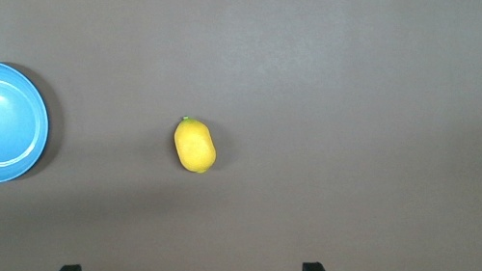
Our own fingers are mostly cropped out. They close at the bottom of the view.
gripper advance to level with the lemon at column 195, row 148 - 41.0 cm
